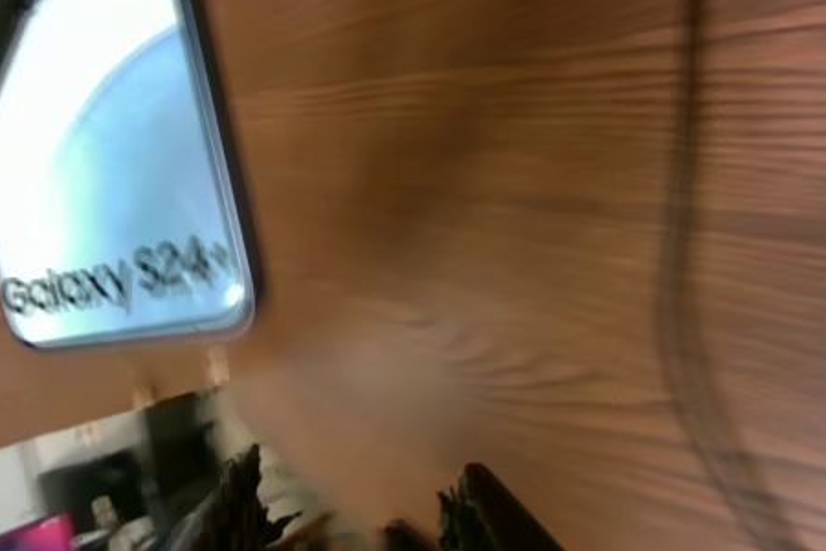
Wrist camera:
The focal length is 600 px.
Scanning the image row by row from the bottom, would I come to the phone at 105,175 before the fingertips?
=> No
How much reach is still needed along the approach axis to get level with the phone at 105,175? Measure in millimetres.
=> ~49 millimetres
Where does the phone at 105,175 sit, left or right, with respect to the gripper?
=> Left
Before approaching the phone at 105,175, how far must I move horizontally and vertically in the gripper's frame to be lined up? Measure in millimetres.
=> 56 millimetres left / 38 millimetres up
